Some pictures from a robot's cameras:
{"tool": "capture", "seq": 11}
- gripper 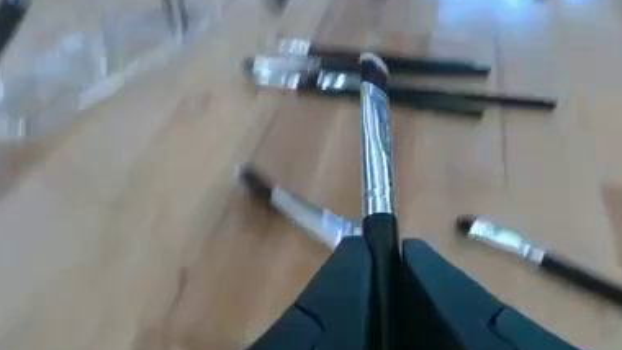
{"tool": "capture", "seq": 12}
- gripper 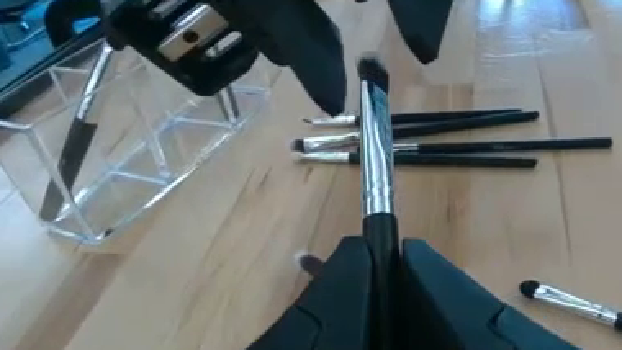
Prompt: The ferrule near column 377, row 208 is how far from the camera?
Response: 4.3 in

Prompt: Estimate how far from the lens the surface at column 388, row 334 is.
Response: 3.5 in

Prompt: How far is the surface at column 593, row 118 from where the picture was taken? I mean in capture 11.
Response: 11.2 in

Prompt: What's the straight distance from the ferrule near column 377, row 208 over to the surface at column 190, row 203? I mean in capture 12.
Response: 8.8 in

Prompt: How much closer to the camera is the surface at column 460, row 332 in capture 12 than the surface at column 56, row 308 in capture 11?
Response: 5.0 in

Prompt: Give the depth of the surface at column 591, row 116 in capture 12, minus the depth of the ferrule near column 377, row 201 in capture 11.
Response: 7.8 in

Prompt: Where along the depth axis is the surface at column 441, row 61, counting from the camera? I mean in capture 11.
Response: 12.9 in

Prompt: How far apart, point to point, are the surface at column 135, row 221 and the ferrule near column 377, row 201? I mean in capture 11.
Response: 5.9 in

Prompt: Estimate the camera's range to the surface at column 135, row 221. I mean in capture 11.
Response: 8.9 in

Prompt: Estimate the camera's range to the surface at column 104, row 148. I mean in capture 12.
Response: 15.6 in

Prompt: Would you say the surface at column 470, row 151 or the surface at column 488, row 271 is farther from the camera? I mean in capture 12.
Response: the surface at column 470, row 151

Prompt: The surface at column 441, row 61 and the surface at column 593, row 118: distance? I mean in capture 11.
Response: 3.8 in

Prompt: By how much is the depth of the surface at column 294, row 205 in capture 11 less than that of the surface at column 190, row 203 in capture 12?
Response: 3.5 in

